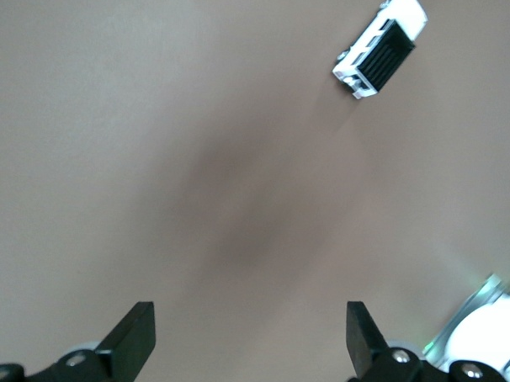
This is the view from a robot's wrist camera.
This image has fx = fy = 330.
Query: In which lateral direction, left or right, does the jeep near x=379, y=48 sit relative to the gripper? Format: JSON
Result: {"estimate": "right"}
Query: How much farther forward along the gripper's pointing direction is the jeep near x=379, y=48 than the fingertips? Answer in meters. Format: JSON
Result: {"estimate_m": 0.194}
